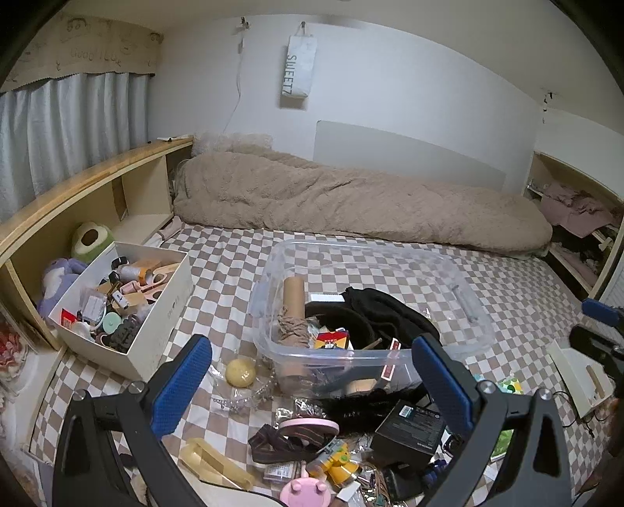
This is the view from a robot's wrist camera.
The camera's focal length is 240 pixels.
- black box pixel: (410, 431)
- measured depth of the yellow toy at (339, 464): 27cm.
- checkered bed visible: Yes.
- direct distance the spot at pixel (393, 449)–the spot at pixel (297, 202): 83cm.
